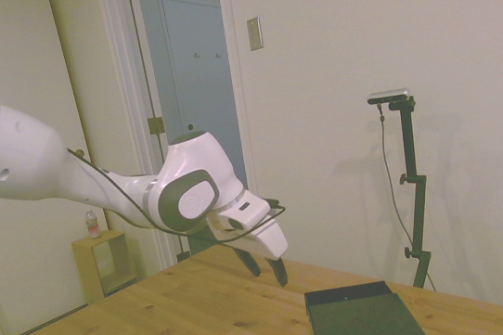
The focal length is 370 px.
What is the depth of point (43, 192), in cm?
44.8
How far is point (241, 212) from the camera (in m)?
0.639
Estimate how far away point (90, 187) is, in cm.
57.6
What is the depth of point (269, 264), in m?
0.709
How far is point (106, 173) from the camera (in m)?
0.601
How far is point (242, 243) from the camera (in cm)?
71.2
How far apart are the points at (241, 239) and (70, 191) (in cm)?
30.3
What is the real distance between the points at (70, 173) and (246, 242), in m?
0.319
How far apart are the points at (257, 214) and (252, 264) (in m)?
0.202
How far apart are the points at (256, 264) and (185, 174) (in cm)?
30.5
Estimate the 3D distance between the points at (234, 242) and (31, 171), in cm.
39.4
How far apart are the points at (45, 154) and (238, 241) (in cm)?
37.6
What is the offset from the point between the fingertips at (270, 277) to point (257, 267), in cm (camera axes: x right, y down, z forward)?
-2.9, -1.7, 2.6
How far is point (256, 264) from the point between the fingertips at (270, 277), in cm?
4.5
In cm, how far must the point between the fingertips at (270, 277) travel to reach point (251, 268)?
4.8
